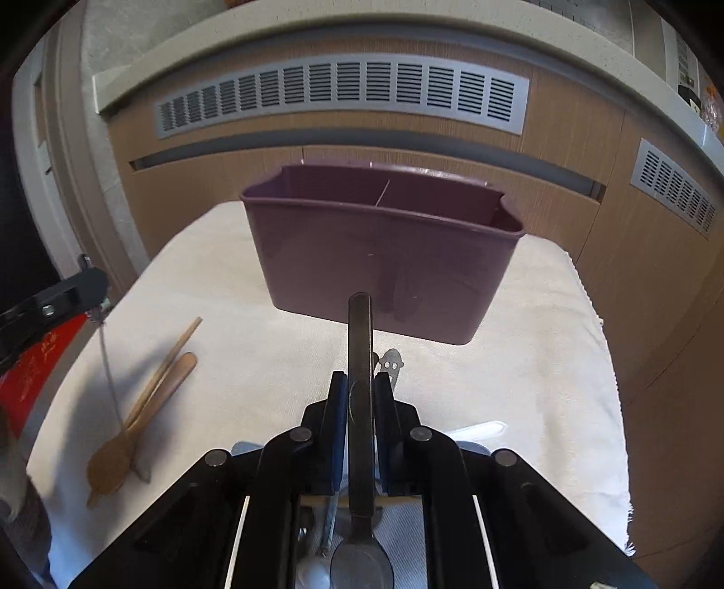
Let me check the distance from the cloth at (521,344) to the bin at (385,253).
Roughly 14.0 cm in a straight line.
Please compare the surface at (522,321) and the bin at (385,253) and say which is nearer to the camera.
The bin at (385,253) is in front.
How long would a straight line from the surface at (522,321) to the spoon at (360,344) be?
I'd say 17.6 cm.
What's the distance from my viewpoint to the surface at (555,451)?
13.5 cm or so.
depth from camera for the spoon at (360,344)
Roughly 12.3 cm from the viewpoint.
